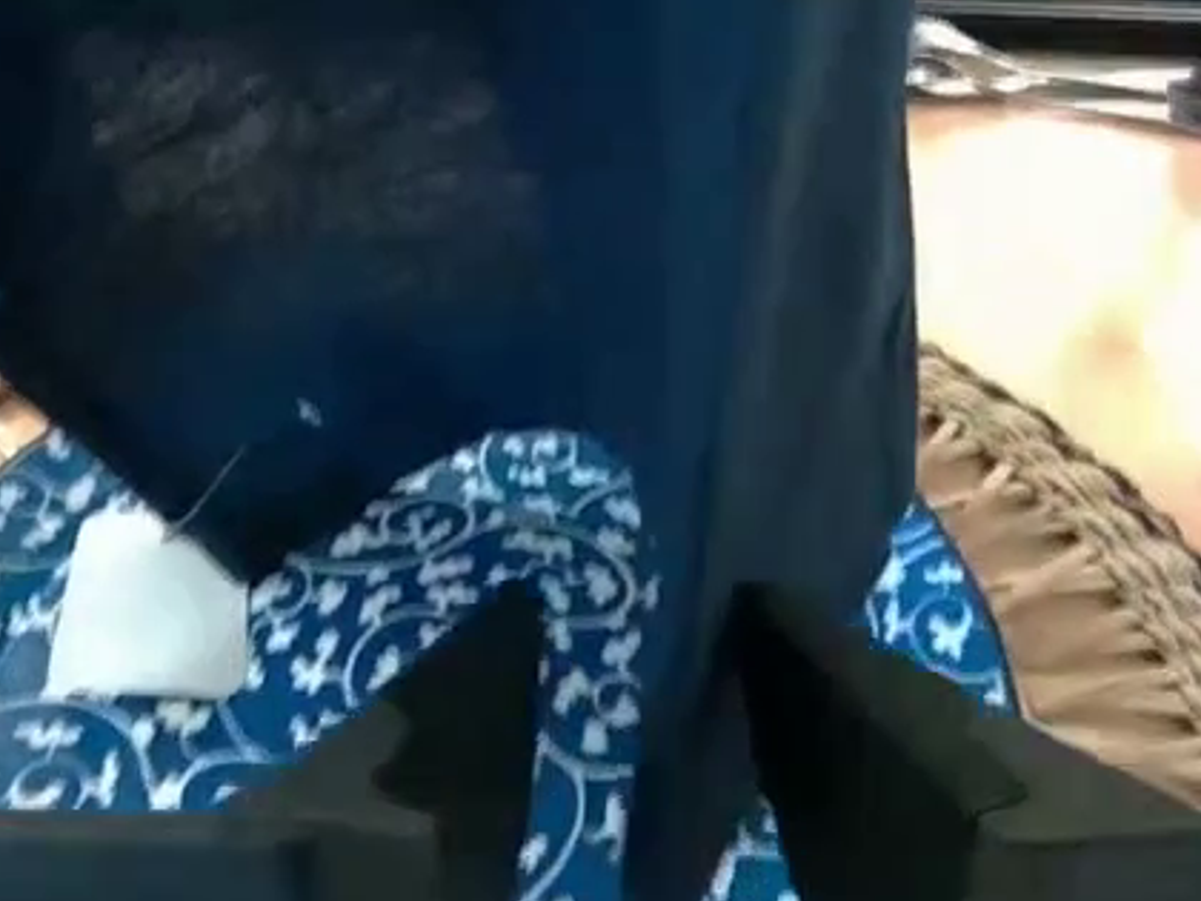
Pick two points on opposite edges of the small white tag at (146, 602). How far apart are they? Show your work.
Actual span ≈ 3.8 cm
Edge pixels: (60, 601), (246, 605)
Span in the image = sqrt((246 - 60)^2 + (605 - 601)^2) = 186 px
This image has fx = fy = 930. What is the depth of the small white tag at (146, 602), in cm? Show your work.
Distance = focal length * actual span / span in the image = 930 * 3.8 / 186 = 19.0 cm
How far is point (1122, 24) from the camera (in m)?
0.453
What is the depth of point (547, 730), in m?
0.172
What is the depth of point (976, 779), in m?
0.062
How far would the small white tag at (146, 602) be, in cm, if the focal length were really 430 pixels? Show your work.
Distance = focal length * actual span / span in the image = 430 * 3.8 / 186 = 8.8 cm
